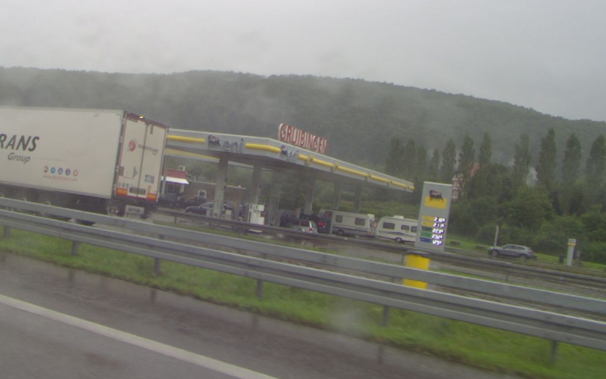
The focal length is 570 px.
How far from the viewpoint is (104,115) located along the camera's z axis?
748 inches

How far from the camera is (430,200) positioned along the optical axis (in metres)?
45.6

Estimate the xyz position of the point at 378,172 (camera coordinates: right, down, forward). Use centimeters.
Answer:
(679, -152, 5537)

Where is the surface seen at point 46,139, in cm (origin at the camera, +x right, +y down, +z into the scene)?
(-943, -179, 2004)

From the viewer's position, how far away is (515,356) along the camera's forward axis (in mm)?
7555

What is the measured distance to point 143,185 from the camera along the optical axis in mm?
19811

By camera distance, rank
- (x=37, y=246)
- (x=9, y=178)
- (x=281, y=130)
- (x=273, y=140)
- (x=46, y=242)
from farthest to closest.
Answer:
(x=281, y=130), (x=273, y=140), (x=9, y=178), (x=46, y=242), (x=37, y=246)

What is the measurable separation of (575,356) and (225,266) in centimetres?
524

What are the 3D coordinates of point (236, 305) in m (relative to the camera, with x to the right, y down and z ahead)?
(-0.96, 1.63, 8.34)

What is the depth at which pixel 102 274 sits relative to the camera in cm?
935

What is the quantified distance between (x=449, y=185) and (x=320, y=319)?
3858 centimetres

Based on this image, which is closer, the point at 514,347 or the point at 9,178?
the point at 514,347

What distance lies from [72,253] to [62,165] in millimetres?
10278

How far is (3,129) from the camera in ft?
68.7

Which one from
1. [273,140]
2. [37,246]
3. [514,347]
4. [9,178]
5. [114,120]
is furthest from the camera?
[273,140]

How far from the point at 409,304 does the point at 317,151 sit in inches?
1425

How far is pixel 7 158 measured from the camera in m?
20.7

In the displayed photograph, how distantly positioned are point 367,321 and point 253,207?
3003 centimetres

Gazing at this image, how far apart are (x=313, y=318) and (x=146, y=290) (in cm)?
274

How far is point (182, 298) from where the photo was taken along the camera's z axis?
8.62m

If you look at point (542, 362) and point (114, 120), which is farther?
point (114, 120)

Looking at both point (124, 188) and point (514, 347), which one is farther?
point (124, 188)

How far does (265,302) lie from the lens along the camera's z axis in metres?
8.66
